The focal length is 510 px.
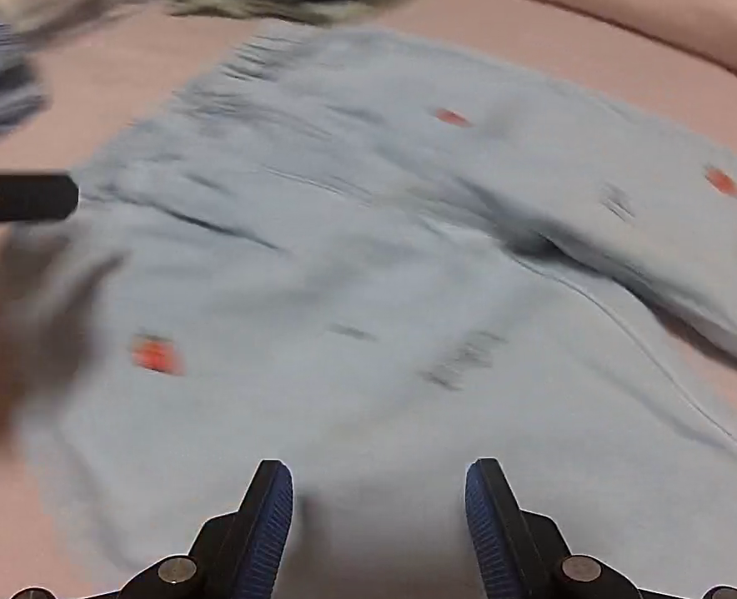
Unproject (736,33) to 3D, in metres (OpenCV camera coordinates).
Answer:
(0.286, -0.216, 0.292)

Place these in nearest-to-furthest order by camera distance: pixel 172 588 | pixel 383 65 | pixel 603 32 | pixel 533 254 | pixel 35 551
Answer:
pixel 172 588
pixel 35 551
pixel 533 254
pixel 383 65
pixel 603 32

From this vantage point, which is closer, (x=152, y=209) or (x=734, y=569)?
(x=734, y=569)

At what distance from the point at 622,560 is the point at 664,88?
0.30 meters

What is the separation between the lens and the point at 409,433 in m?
0.15

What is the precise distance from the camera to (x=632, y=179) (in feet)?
0.68

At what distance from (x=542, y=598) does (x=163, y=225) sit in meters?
0.21

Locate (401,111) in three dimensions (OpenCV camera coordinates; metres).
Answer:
(0.016, -0.095, 0.250)

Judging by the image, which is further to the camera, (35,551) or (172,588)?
(35,551)

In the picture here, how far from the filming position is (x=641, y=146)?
0.23 metres

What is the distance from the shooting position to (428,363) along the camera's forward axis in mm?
168

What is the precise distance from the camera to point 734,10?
0.28m

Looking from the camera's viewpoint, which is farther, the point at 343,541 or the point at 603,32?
the point at 603,32

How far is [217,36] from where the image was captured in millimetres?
385

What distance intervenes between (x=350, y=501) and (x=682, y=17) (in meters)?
0.42

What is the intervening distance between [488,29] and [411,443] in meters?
0.32

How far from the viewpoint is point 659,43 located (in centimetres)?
34.1

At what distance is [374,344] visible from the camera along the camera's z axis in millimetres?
176

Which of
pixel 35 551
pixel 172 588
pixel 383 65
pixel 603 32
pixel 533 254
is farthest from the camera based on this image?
pixel 603 32

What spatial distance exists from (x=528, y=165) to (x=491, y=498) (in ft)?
0.53

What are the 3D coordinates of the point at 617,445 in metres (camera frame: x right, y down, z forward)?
(0.077, 0.045, 0.143)

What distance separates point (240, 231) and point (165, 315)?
4.8cm

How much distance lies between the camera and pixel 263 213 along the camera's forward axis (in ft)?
0.72
